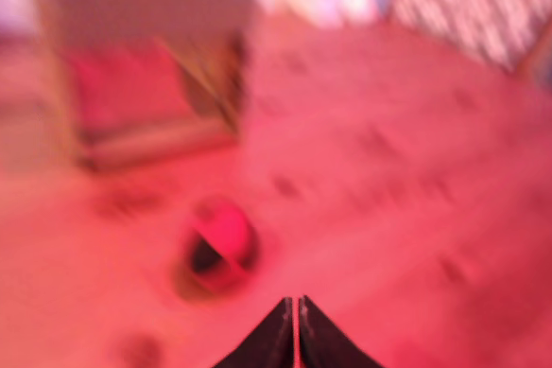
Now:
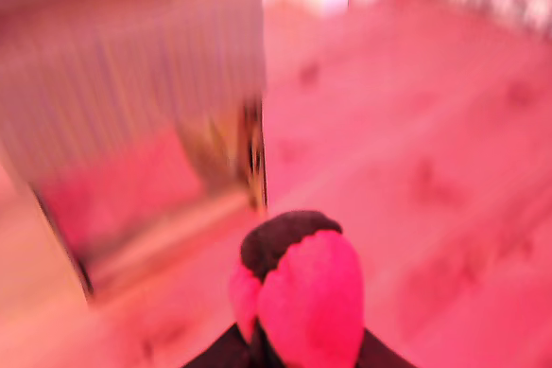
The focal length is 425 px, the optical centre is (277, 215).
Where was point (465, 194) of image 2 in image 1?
[404, 155]
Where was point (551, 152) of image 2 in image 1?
[482, 141]
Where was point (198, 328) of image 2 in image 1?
[168, 202]
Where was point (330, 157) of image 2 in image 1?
[302, 116]
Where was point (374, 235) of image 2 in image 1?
[324, 168]
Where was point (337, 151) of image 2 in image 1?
[309, 113]
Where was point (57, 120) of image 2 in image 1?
out of view
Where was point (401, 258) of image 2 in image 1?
[341, 185]
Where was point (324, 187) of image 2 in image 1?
[292, 134]
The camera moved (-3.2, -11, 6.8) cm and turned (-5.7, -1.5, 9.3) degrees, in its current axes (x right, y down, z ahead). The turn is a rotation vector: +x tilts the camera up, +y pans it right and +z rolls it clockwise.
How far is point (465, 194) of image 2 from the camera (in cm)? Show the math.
Same point in image 1: (404, 155)
Lens distortion: small
Without the rotation = (404, 155) rotated by (5.7, 1.5, -9.3) degrees = (404, 89)
Parallax in y = 89 − 194 = -105 px
Pixels from centre = 89 − 215 = -126 px
Depth = (focal length × move down − pixels from centre × move ahead) / parallax = (425 × (-11) − (-126) × 6.8) / (-105) = (-4675 − (-856.8)) / (-105) = -3818.2 / (-105) = 36.4 cm
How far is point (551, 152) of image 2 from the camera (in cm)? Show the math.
Same point in image 1: (482, 141)
Lens distortion: small
Without the rotation = (482, 141) rotated by (5.7, 1.5, -9.3) degrees = (483, 61)
Parallax in y = 61 − 152 = -91 px
Pixels from centre = 61 − 215 = -154 px
Depth = (focal length × move down − pixels from centre × move ahead) / parallax = (425 × (-11) − (-154) × 6.8) / (-91) = (-4675 − (-1047.2)) / (-91) = -3627.8 / (-91) = 39.9 cm
